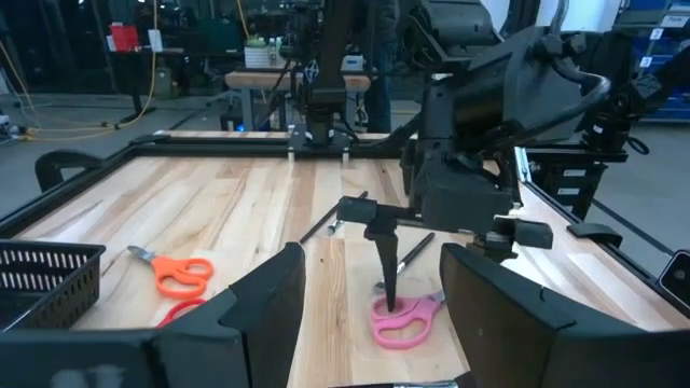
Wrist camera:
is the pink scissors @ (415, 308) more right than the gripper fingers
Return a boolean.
true
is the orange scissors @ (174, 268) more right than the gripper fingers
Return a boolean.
false
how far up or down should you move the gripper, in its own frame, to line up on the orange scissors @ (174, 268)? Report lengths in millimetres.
141 mm down
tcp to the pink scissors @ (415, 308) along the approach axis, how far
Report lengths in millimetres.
177 mm
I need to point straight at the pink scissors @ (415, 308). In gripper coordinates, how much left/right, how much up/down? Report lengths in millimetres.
54 mm right, 156 mm down
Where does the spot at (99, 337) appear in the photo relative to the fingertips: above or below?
below
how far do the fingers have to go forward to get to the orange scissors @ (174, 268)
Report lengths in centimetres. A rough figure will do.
22 cm
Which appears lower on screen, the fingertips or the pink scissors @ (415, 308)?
the pink scissors @ (415, 308)
